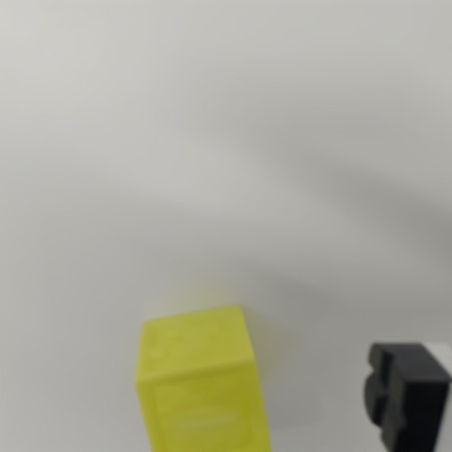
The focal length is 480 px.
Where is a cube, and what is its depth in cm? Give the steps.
Location: (197, 376)
Edge pixels: (140, 397), (257, 377)
Size in the image = √((257 − 140)² + (397 − 377)²) = 119 px
Physical size ≈ 5.1 cm
Distance = focal length × physical size ÷ size in the image = 480 × 5.1 ÷ 119 = 20.6 cm
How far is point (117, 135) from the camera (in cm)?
22.8
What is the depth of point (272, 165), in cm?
23.3
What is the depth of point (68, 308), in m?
0.253
